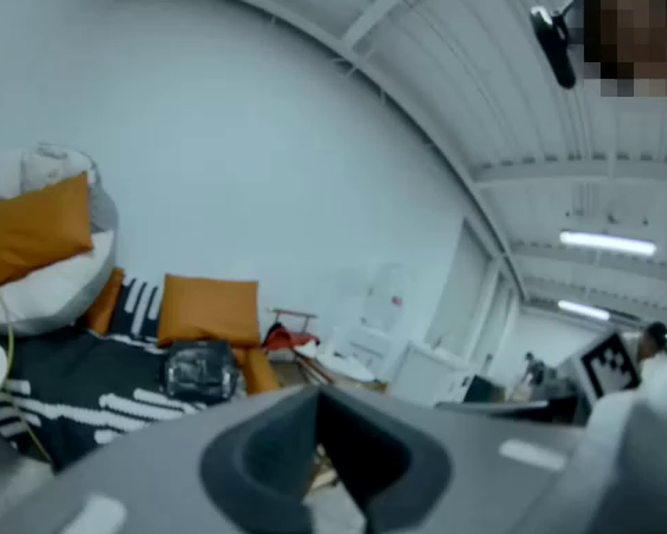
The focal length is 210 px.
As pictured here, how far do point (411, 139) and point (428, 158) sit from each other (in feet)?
0.938

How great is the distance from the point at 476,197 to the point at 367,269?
183.8cm

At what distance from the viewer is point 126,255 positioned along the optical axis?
80.8cm

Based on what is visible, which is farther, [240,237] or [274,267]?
[274,267]

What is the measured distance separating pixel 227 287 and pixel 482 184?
105.20 inches

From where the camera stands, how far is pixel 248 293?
1.097 metres

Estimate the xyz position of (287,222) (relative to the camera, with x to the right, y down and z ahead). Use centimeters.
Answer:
(-28.9, -28.7, 128.3)

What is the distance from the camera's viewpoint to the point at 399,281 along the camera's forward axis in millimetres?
1359

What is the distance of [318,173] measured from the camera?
1.371 meters

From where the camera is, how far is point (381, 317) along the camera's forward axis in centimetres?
134.9

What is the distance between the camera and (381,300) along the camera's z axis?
1365 millimetres

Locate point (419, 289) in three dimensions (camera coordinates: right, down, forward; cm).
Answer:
(87.2, 22.2, 202.9)

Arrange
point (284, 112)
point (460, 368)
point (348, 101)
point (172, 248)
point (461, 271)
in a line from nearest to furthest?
point (172, 248), point (284, 112), point (348, 101), point (460, 368), point (461, 271)

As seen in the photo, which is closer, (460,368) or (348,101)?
(348,101)

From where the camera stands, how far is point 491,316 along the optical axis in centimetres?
364.9

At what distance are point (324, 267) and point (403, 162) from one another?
124.3 cm

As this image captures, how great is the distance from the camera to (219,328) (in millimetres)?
897
